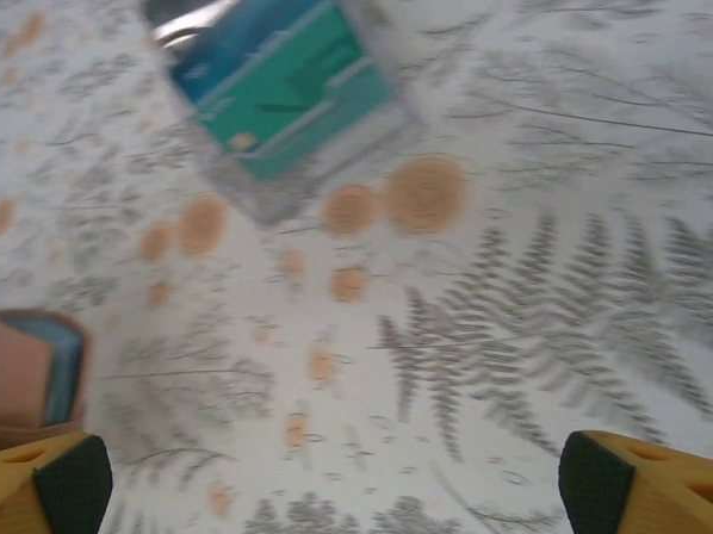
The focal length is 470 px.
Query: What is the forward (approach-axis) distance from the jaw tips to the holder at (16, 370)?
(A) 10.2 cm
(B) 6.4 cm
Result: A
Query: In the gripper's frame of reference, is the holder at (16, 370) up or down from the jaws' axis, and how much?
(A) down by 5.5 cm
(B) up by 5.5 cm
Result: A
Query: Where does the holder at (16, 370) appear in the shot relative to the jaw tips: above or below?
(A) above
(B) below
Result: A
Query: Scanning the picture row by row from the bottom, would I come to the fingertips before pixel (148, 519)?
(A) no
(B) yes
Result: A
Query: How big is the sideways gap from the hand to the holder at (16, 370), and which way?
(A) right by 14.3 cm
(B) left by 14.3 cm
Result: B
